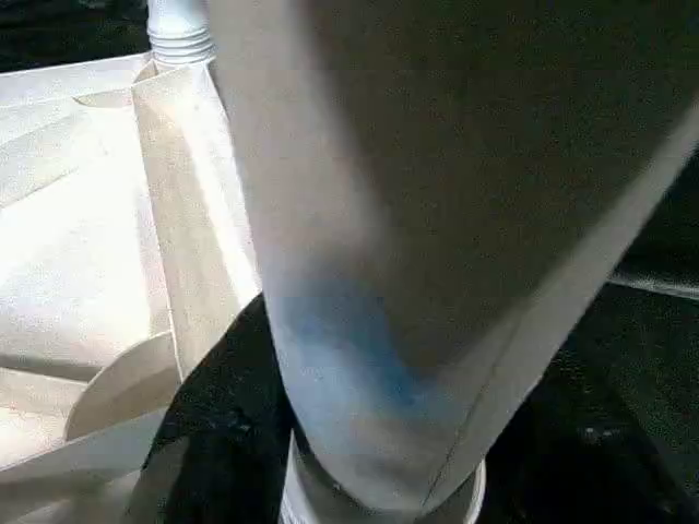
Tell me: the point at 640,301 or the point at 196,37, which is nearer the camera?
point at 640,301
Distance from the point at 676,306 to the point at 634,271, in cm? Round it. Leave out the unit.
2
What's the z-distance of the point at 602,328 from the camera, in cm? Round it. Leave out the unit.
18
I'd like the distance from the camera to the point at 676,306. (Unit: cm) Round it. Leave out the unit.
18
Compare the point at 634,271 with the point at 93,109: which one is closer to the camera?
point at 634,271
Give an estimate of the distance between the point at 602,328 and the point at 93,109. (Unit: cm) Round it. Leave out the unit.
29
